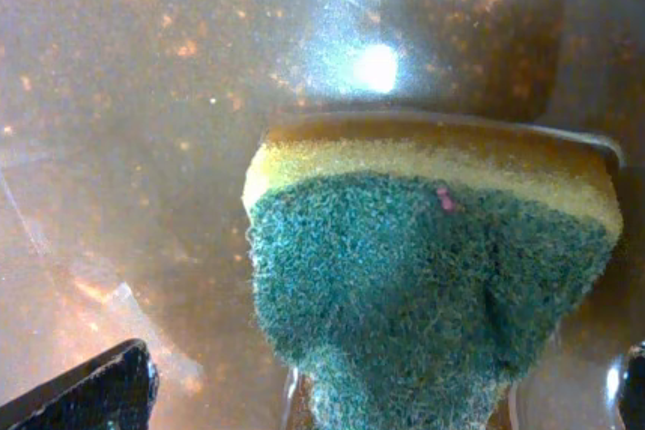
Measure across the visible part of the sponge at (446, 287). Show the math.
Physical size ≈ 5.4 cm
Edges: (254, 287), (588, 287)
Apparent size = 588 - 254 = 334 px
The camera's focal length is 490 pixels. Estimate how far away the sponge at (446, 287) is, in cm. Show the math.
Distance from the camera = focal length · physical size / apparent size = 490 · 5.4 / 334 = 7.9 cm
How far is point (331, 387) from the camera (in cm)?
8.4
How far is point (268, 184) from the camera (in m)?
0.076
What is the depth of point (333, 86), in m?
0.085
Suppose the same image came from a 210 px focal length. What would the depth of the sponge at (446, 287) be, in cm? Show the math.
Distance from the camera = focal length · physical size / apparent size = 210 · 5.4 / 334 = 3.4 cm
